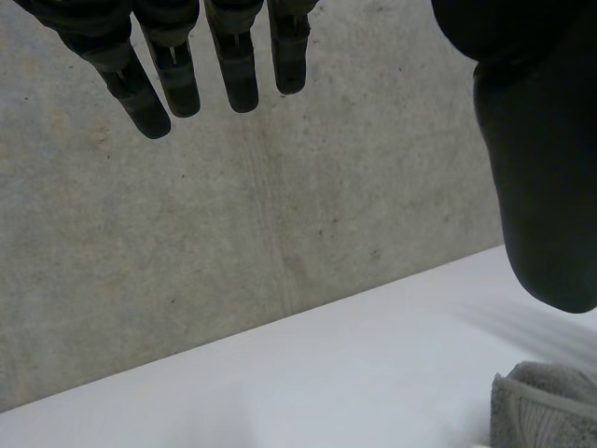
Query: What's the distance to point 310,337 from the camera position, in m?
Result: 0.636 m
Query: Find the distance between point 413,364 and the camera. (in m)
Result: 0.498 m
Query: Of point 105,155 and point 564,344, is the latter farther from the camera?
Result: no
